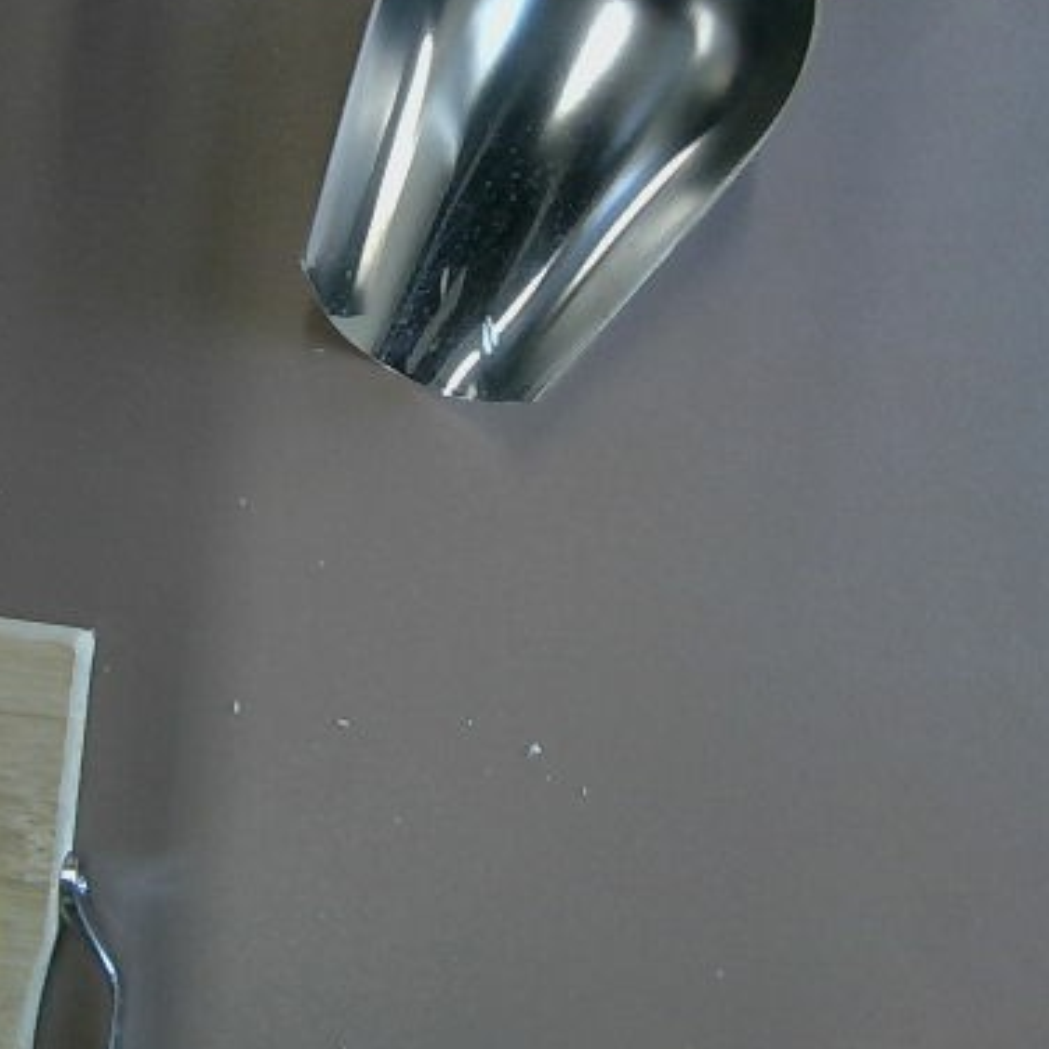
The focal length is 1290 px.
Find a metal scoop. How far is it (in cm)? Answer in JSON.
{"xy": [573, 73], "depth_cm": 31.1}
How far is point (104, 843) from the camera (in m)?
0.349
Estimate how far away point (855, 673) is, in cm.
34.5
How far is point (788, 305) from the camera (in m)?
0.338
